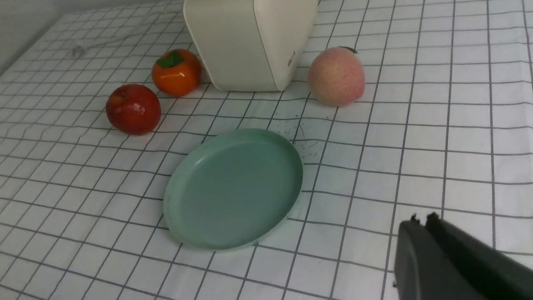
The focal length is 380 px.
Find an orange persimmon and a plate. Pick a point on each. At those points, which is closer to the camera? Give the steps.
Orange persimmon: at (176, 70), depth ≈ 62.1 cm
Plate: at (234, 188), depth ≈ 49.1 cm
Compare the depths: 49.1 < 62.1
Answer: plate
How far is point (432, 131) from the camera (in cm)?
46.6
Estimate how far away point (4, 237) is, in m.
0.558
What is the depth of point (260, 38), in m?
0.498
